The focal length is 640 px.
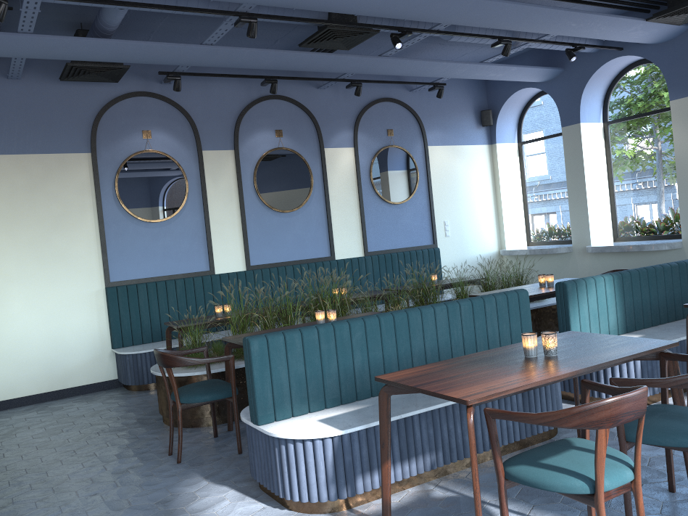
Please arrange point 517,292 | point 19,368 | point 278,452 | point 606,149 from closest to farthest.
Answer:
1. point 278,452
2. point 517,292
3. point 19,368
4. point 606,149

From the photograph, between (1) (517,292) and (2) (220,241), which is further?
(2) (220,241)

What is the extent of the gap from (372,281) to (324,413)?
530 cm

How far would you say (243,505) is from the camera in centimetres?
367

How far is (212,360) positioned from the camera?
14.7 feet

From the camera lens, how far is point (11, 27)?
645cm

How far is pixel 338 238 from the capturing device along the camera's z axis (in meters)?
8.83

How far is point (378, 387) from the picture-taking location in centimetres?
403

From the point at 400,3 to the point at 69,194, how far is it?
163 inches

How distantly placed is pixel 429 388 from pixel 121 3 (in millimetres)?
3982

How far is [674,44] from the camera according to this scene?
7.58 m

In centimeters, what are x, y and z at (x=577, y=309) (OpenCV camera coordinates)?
(179, 40, 497)

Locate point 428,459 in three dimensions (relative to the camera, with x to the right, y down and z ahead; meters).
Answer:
(0.48, 1.15, 3.71)

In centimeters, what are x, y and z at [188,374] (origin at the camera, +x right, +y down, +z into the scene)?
(-128, 95, 528)

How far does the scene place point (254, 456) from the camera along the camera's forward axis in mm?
3787

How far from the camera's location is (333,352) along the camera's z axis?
153 inches

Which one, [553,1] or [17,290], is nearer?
[17,290]

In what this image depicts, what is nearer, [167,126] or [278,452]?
[278,452]

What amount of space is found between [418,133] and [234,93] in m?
2.91

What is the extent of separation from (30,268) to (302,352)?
4438 millimetres

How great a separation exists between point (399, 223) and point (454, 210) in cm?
107

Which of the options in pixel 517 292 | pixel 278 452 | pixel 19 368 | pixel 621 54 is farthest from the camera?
pixel 621 54

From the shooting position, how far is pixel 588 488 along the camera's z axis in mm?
2445
